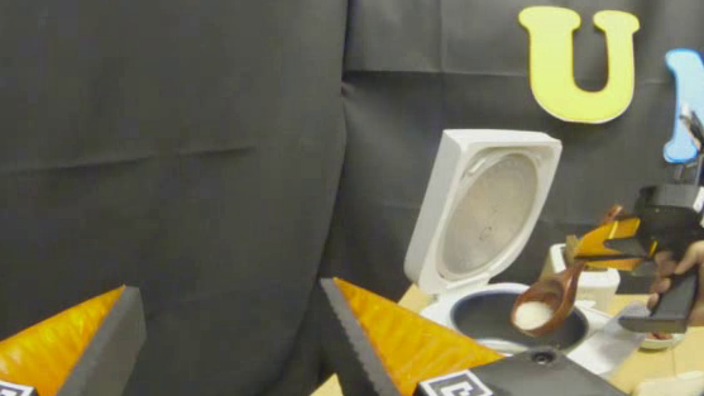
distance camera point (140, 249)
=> It's 0.677 metres away.
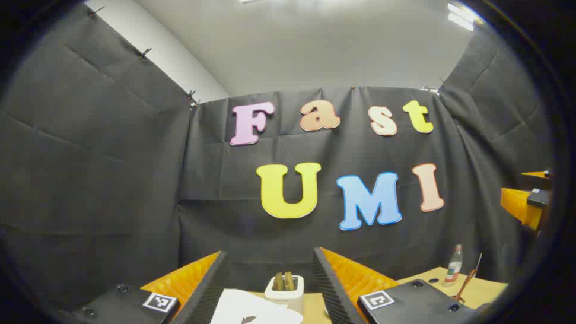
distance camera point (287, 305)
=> It's 0.438 metres away.
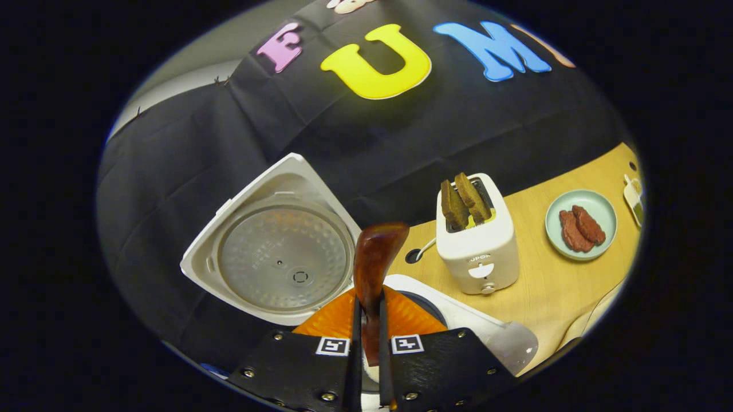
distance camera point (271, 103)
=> It's 0.561 metres away.
